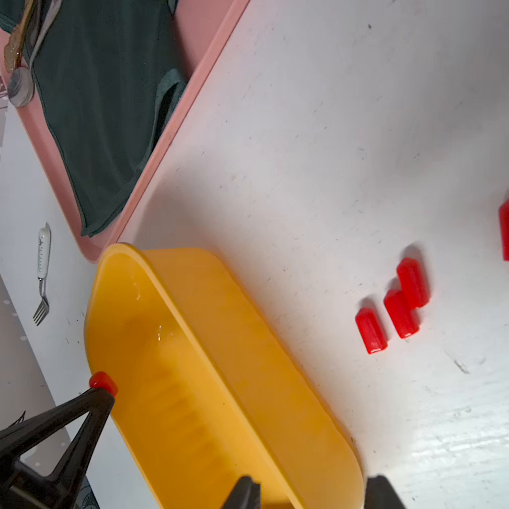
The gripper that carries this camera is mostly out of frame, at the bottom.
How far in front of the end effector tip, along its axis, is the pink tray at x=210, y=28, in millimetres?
I'd say 198 mm.
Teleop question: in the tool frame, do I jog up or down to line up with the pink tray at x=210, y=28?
Go up.
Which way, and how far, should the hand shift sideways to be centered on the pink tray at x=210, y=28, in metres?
That's 0.06 m left.
